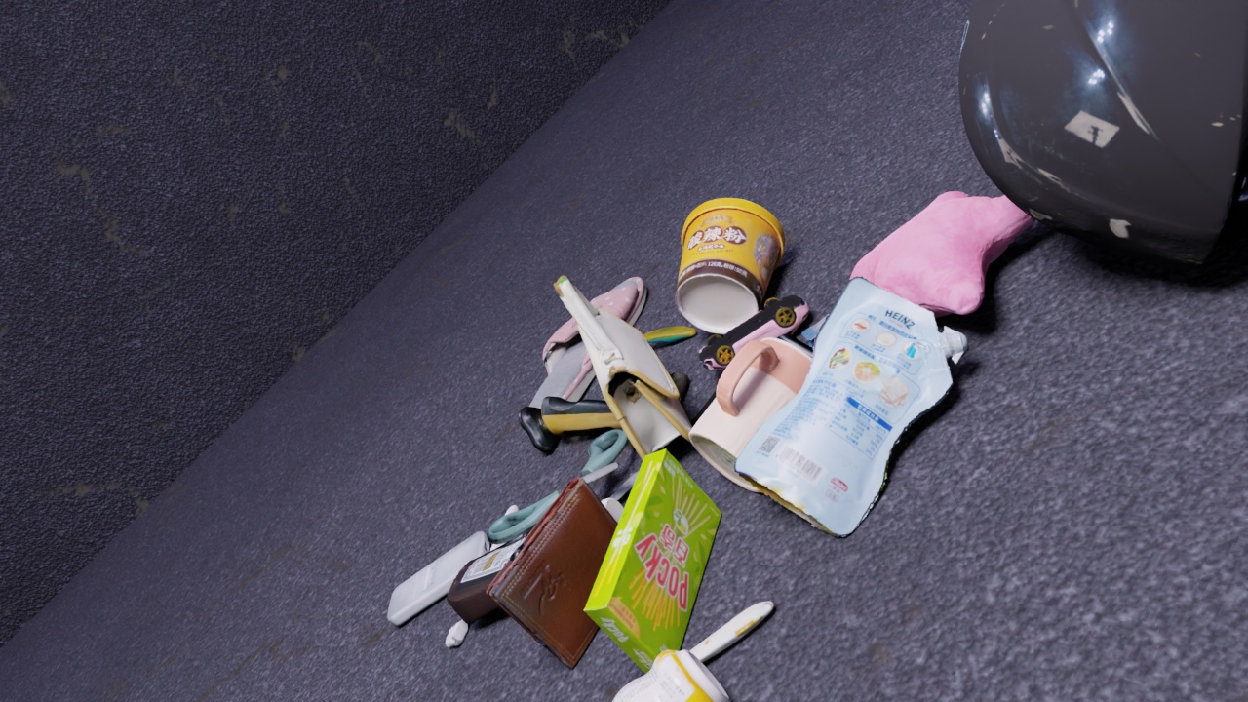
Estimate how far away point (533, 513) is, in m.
0.90
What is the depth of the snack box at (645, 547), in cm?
69.7
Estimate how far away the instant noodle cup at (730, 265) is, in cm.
100.0
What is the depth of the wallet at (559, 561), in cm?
74.8
